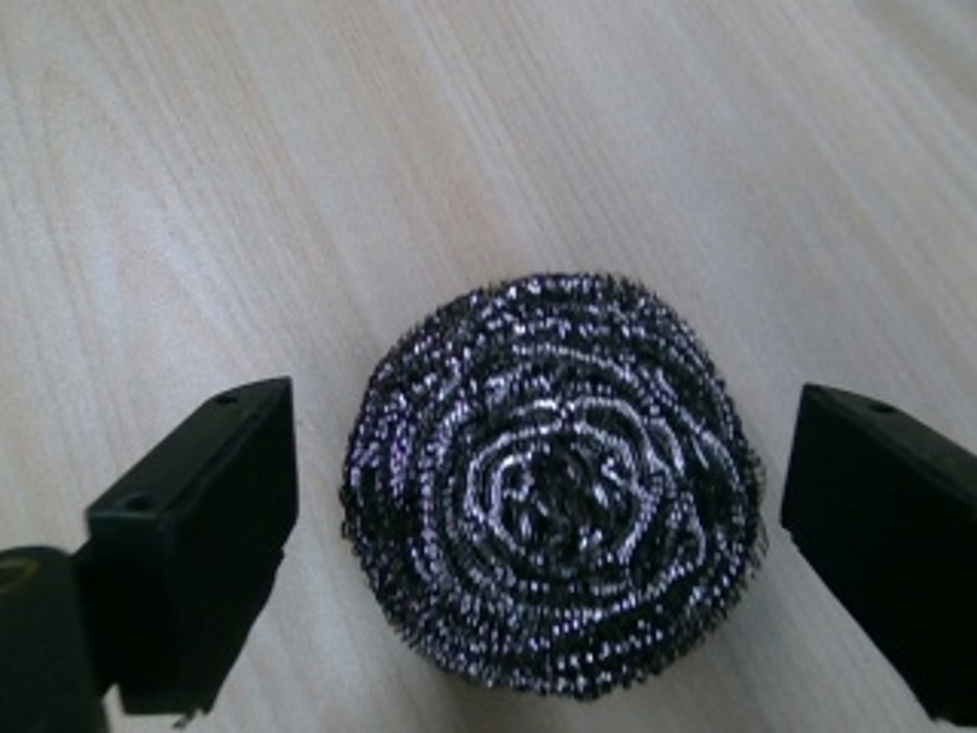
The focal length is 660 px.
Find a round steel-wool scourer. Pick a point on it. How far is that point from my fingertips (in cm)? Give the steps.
Where the fingertips would meet: at (527, 417), depth ≈ 11.2 cm
Round steel-wool scourer: at (554, 477), depth ≈ 8.3 cm
Ahead = object depth - fingertip depth = 8.3 - 11.2 = -2.9 cm
Right of the fingertips ≈ 0.1 cm
Down from the fingertips ≈ 0.6 cm
Distance = sqrt(ahead^2 + right^2 + down^2) = sqrt((-2.9)^2 + 0.1^2 + 0.6^2) = 3.0 cm
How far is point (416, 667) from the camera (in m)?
0.12
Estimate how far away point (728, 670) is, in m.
0.12
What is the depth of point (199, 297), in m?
0.13
